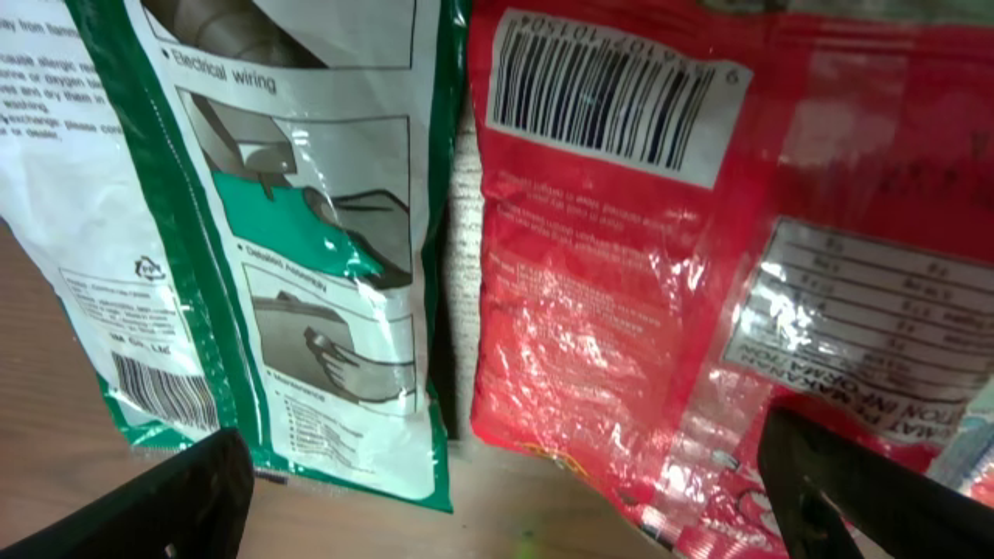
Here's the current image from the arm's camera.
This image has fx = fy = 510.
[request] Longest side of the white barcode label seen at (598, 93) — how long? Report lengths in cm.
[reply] 4.1 cm
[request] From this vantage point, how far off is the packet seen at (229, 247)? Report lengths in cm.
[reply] 12.2 cm
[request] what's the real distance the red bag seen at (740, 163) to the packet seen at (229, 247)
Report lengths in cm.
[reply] 11.2 cm
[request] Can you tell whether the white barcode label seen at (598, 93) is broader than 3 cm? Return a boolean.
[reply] false
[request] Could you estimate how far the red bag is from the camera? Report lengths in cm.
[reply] 7.7 cm
